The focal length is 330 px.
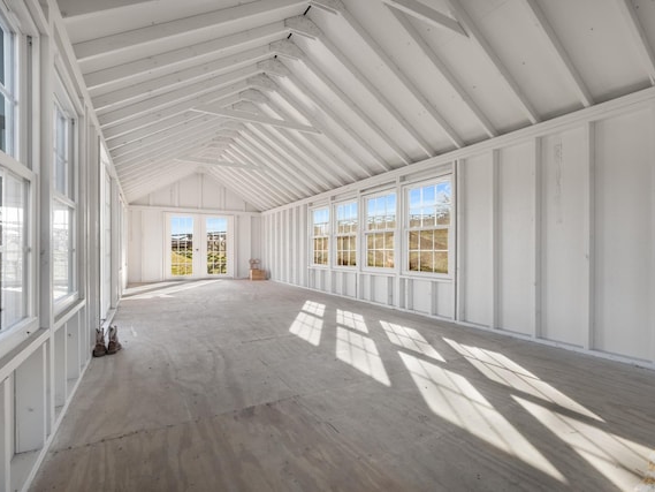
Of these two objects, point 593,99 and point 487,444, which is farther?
point 593,99

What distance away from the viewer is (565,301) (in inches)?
161

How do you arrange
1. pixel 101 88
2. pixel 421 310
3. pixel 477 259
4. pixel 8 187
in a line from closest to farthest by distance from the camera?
pixel 8 187 < pixel 101 88 < pixel 477 259 < pixel 421 310

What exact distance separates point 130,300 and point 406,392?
7.28 metres

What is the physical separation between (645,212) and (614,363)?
5.32 ft

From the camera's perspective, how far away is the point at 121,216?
859 cm

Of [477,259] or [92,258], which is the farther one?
[477,259]

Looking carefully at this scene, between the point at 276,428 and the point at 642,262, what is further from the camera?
the point at 642,262

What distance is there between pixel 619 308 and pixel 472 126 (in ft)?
9.78

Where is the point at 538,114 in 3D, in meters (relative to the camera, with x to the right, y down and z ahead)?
(2.71, -1.69, 4.29)

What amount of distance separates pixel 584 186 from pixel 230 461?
456 cm

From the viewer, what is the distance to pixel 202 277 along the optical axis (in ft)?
42.3

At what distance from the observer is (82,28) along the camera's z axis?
8.48 feet

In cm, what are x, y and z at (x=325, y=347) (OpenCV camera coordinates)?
(-3, 125, 410)

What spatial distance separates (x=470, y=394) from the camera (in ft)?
9.04

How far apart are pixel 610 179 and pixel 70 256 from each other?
5.61 metres

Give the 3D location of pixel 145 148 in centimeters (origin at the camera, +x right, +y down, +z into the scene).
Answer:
(-345, -185, 626)

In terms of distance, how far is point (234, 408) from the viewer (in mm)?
2542

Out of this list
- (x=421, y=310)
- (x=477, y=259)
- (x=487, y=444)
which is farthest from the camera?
(x=421, y=310)

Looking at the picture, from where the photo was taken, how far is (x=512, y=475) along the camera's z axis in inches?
70.4

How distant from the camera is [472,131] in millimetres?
5045

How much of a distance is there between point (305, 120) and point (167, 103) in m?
2.80

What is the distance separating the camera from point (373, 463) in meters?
1.88
